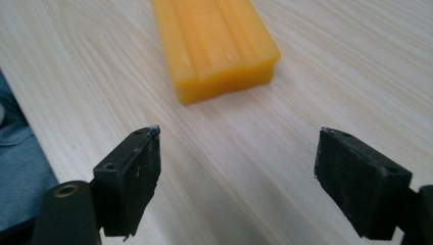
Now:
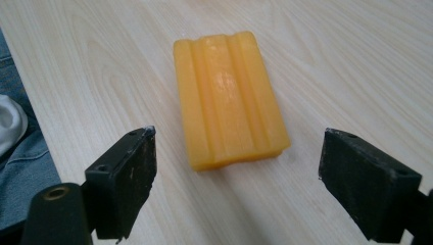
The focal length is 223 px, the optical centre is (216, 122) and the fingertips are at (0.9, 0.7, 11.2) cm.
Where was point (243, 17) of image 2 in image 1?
out of view
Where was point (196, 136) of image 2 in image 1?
[177, 55]
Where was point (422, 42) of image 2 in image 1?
out of view
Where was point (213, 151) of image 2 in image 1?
[197, 67]
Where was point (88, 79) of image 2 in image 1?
[61, 36]
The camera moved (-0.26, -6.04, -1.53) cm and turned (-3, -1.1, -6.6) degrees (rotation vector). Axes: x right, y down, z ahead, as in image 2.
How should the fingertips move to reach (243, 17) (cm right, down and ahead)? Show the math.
Match in image 1: out of view, so can't triangulate
Estimated depth ≈ 23.4 cm
Right of the camera = (x - centre x) · depth / focal length = (243 - 216) · 23.4 / 223 = 2.8 cm
Down from the camera = (y - centre y) · depth / focal length = (17 - 122) · 23.4 / 223 = -11.0 cm
From the fingertips = (right, down, depth) - fingertips = (2.8, -11.0, 23.4) - (0.9, 0.7, 11.2) = (1.9, -11.7, 12.2) cm
Between the fingers? no
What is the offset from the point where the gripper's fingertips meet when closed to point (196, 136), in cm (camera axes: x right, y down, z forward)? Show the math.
Match in image 1: (177, 55)
Lens distortion: small
Corrected for the turn = (177, 55) rotated by (3, 1.1, 6.6) degrees = (189, 38)
Parallax in y = 38 - 136 = -98 px
Pixels from centre = 38 - 122 = -84 px
Depth = (focal length · move down - pixels from centre · move ahead) / parallax = (223 · (-6.04) - (-84) · (-1.53)) / (-98) = (-1346.92 - 128.52) / (-98) = -1475.44 / (-98) = 15.1 cm
Right of the camera = (x - centre x) · depth / focal length = (196 - 216) · 15.1 / 223 = -1.4 cm
Down from the camera = (y - centre y) · depth / focal length = (136 - 122) · 15.1 / 223 = 0.9 cm
From the fingertips = (right, down, depth) - fingertips = (-1.4, 0.9, 15.1) - (0.9, 0.7, 11.2) = (-2.3, 0.2, 3.9) cm
Between the fingers? no
